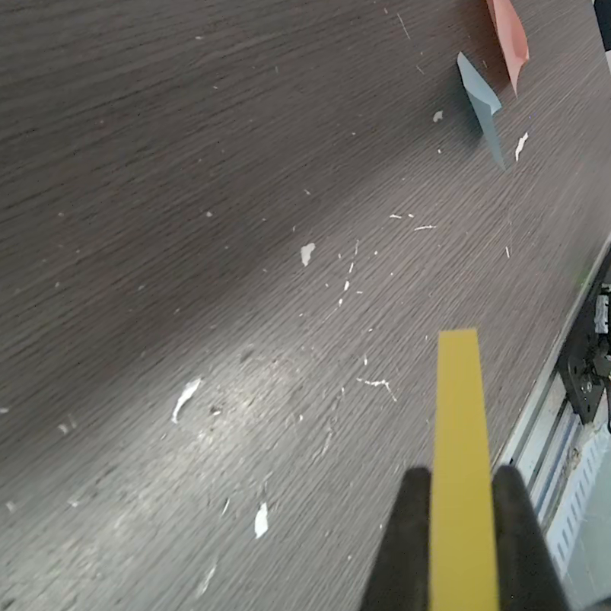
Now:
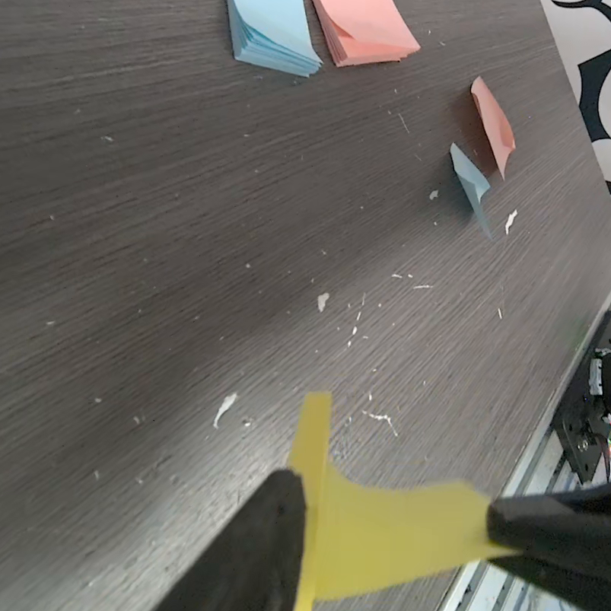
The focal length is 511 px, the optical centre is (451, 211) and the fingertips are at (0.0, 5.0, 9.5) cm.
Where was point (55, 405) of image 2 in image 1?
out of view
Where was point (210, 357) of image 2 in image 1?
[163, 336]
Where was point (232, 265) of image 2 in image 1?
[187, 215]
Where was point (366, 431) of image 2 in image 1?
[361, 401]
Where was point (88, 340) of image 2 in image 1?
out of view
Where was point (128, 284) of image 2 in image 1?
[37, 249]
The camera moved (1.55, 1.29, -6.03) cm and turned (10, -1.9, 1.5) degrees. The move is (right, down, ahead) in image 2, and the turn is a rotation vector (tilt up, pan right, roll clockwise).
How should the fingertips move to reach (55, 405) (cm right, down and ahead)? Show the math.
In image 1: out of view, so can't triangulate
Depth: about 18.9 cm
Right of the camera: about -14.7 cm
Down from the camera: about 6.7 cm
From the fingertips = (right, down, depth) - fingertips = (-14.7, 6.7, 18.9) - (0.0, 5.0, 9.5) = (-14.7, 1.7, 9.4) cm
Between the fingers? no
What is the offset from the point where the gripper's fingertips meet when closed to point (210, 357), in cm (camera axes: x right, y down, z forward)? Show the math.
In image 1: (163, 336)
Lens distortion: small
Corrected for the turn = (163, 336) rotated by (-10, 1.9, -1.5) degrees = (173, 440)
Parallax in y = 440 - 357 = 83 px
Pixels from centre = 440 - 211 = 229 px
Depth = (focal length * move down - pixels from centre * move ahead) / parallax = (511 * 1.29 - 229 * (-6.03)) / 83 = (659.19 - (-1380.87)) / 83 = 2040.06 / 83 = 24.6 cm
Right of the camera: about -11.6 cm
Down from the camera: about 6.6 cm
From the fingertips = (right, down, depth) - fingertips = (-11.6, 6.6, 24.6) - (0.0, 5.0, 9.5) = (-11.6, 1.6, 15.1) cm
Between the fingers? no
